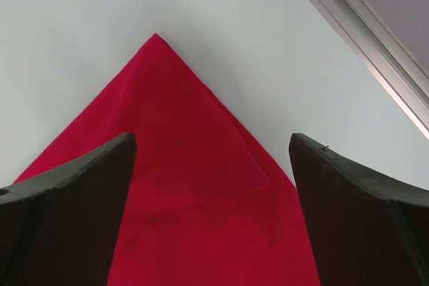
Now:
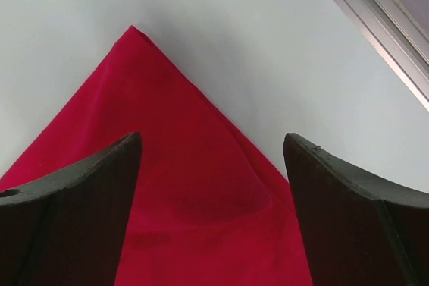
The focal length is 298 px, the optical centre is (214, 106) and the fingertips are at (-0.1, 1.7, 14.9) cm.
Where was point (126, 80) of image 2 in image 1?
[148, 78]
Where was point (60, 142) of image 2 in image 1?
[86, 131]
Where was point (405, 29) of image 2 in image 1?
[391, 47]
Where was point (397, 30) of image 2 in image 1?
[384, 49]
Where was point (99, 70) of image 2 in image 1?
[126, 69]
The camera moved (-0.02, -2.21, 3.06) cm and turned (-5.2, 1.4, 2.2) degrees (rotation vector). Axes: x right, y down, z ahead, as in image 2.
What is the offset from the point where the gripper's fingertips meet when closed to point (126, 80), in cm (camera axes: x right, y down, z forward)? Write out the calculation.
Same point in image 1: (148, 78)
Lens distortion: small
Corrected for the turn = (148, 78) rotated by (5.2, -1.4, -2.2) degrees = (138, 53)
Parallax in y = 53 - 80 = -27 px
Pixels from centre = 53 - 106 = -53 px
Depth = (focal length * move down - pixels from centre * move ahead) / parallax = (298 * (-2.21) - (-53) * 3.06) / (-27) = (-658.58 - (-162.18)) / (-27) = -496.4 / (-27) = 18.4 cm
Right of the camera = (x - centre x) * depth / focal length = (126 - 214) * 18.4 / 298 = -5.4 cm
Down from the camera = (y - centre y) * depth / focal length = (80 - 106) * 18.4 / 298 = -1.6 cm
From the fingertips = (right, down, depth) - fingertips = (-5.4, -1.6, 18.4) - (-0.1, 1.7, 14.9) = (-5.3, -3.3, 3.5) cm
If I closed now, would that point be between the fingertips? no
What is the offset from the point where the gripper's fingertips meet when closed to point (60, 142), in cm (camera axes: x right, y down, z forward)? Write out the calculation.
Same point in image 1: (86, 131)
Lens distortion: small
Corrected for the turn = (86, 131) rotated by (5.2, -1.4, -2.2) degrees = (78, 109)
Parallax in y = 109 - 142 = -33 px
Pixels from centre = 109 - 106 = 3 px
Depth = (focal length * move down - pixels from centre * move ahead) / parallax = (298 * (-2.21) - 3 * 3.06) / (-33) = (-658.58 - 9.18) / (-33) = -667.76 / (-33) = 20.2 cm
Right of the camera: about -10.6 cm
Down from the camera: about 2.4 cm
From the fingertips = (right, down, depth) - fingertips = (-10.6, 2.4, 20.2) - (-0.1, 1.7, 14.9) = (-10.5, 0.7, 5.3) cm
If I closed now, would that point be between the fingertips? no
